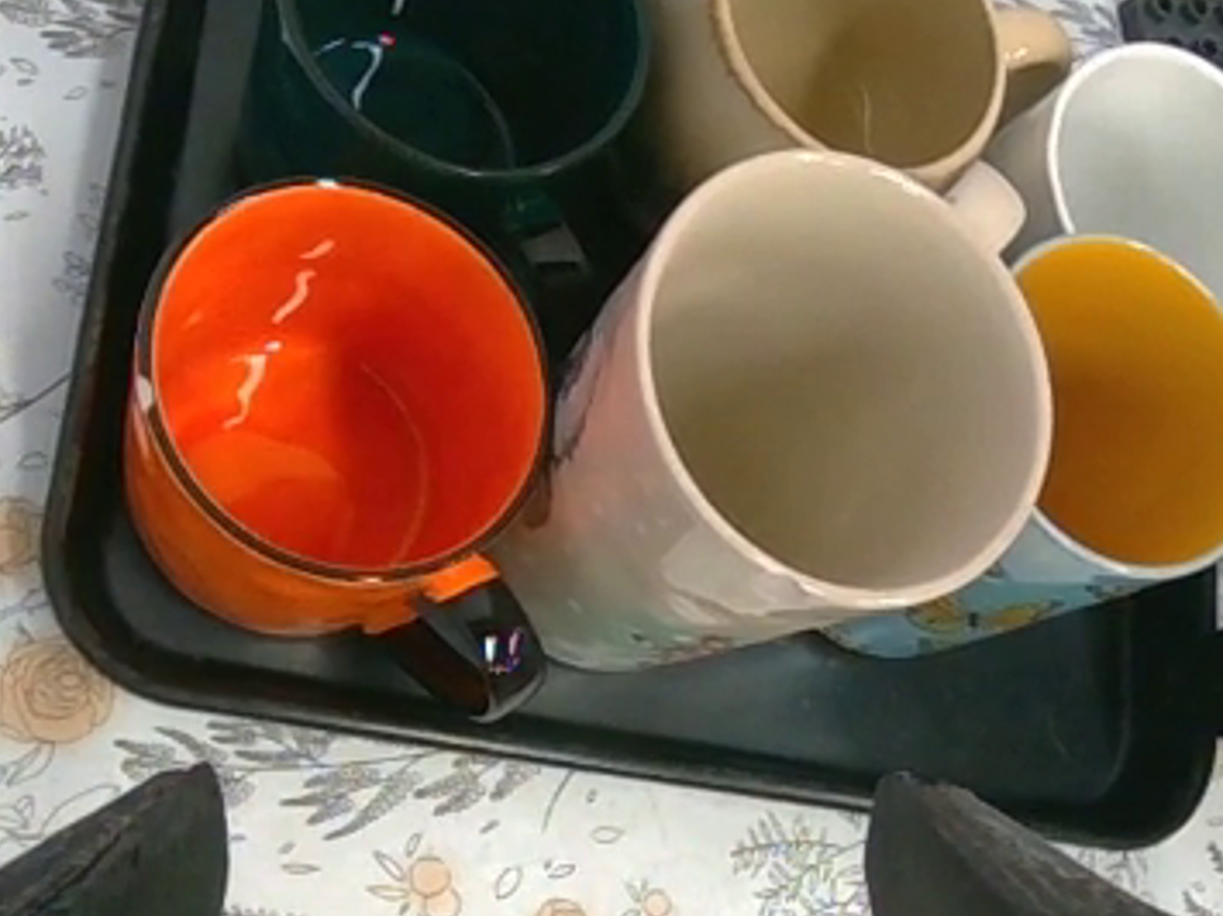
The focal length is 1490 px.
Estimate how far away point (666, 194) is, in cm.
38.1
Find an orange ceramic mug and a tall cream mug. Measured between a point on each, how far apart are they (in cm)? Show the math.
Orange ceramic mug: pixel (342, 401), depth: about 37.7 cm
Tall cream mug: pixel (838, 46), depth: about 40.9 cm
Gap in the image plane: about 16.8 cm
Depth gap = 40.9 - 37.7 = 3.2 cm
Total distance = sqrt(gap in the image plane^2 + depth gap^2) = sqrt(16.8^2 + 3.2^2) = 17.1 cm
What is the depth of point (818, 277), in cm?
31.7
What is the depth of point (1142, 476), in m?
0.37
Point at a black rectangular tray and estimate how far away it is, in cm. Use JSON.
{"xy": [1031, 717], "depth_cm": 45.5}
